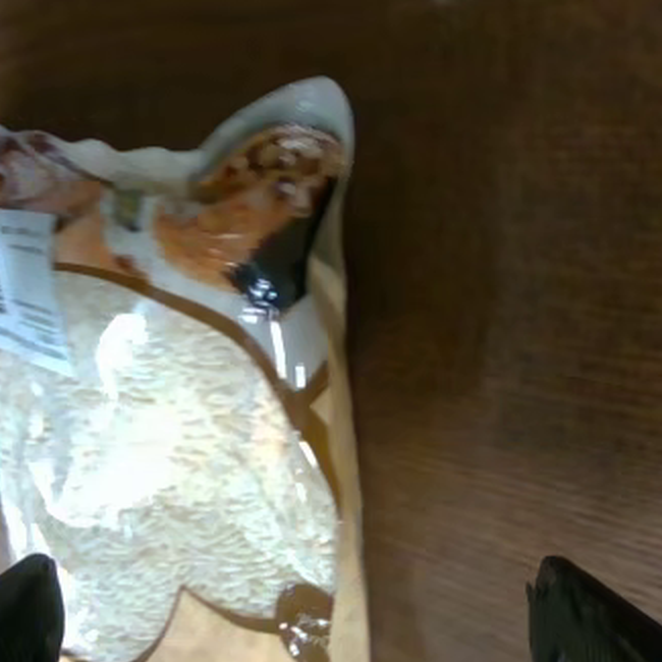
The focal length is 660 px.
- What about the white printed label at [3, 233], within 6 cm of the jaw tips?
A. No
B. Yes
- A. No
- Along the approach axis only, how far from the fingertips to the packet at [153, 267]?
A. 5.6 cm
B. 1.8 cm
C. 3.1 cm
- A. 5.6 cm
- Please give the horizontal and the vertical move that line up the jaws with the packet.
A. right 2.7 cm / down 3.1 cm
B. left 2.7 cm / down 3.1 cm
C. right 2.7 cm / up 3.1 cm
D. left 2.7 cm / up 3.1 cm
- D. left 2.7 cm / up 3.1 cm
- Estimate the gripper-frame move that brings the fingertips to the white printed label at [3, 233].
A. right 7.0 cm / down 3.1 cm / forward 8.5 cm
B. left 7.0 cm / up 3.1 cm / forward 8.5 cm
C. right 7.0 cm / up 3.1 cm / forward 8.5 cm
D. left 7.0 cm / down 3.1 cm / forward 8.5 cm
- B. left 7.0 cm / up 3.1 cm / forward 8.5 cm
